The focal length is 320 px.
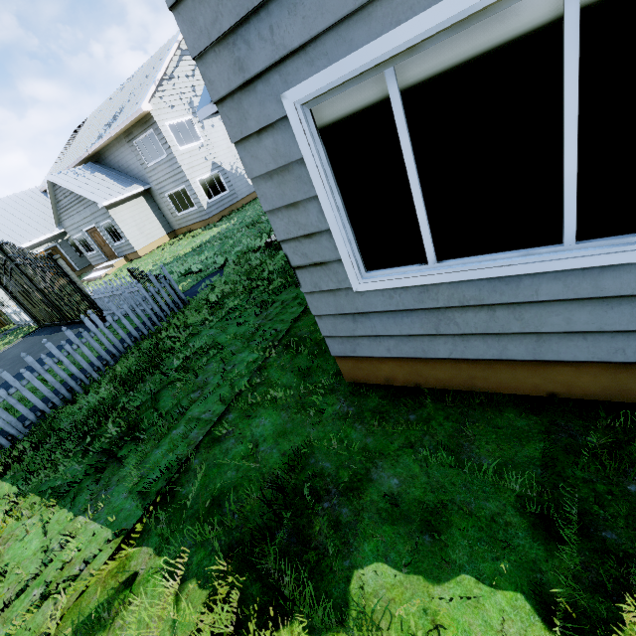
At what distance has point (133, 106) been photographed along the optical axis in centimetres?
1662

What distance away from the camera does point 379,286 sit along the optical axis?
243cm

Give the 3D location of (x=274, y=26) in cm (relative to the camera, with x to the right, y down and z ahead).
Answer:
(-23, -156, 171)

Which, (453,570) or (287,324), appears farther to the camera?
(287,324)

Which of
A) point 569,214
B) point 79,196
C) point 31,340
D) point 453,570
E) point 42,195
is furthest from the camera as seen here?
point 42,195

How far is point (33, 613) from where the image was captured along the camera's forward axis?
2613 mm

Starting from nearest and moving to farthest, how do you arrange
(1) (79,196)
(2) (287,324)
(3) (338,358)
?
(3) (338,358)
(2) (287,324)
(1) (79,196)

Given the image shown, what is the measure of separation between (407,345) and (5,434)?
25.3ft

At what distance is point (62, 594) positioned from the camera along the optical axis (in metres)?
2.53

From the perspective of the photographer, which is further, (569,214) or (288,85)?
(288,85)

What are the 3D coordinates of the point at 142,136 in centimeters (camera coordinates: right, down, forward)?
(-963, -995, 1745)

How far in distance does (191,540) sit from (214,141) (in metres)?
21.9

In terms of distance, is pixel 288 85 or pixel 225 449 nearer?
pixel 288 85

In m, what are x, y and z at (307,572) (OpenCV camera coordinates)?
(-0.07, 1.67, 2.09)

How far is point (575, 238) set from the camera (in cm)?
175

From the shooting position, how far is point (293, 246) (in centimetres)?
256

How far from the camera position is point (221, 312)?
21.7 ft

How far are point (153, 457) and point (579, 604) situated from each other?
3.81 meters

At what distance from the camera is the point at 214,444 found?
3.46 m

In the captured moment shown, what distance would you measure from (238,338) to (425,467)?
12.2 ft

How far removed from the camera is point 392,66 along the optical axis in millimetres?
1614

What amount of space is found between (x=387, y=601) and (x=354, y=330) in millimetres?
1824

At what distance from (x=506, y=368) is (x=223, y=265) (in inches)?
381
